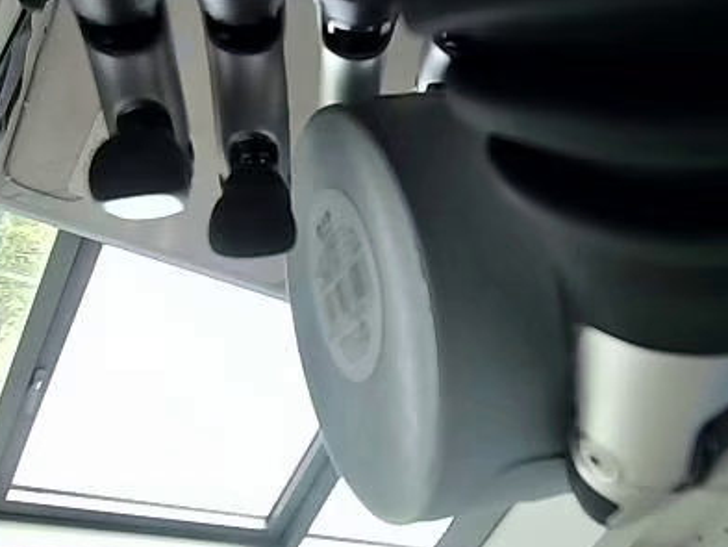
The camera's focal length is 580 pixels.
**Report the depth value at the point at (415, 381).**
9.6 cm

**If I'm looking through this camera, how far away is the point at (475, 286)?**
8.9 cm

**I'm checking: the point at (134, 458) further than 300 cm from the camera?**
No

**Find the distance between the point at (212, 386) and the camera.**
202.2 cm

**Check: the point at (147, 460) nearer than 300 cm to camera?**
Yes

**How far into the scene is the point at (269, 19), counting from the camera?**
11.5 cm

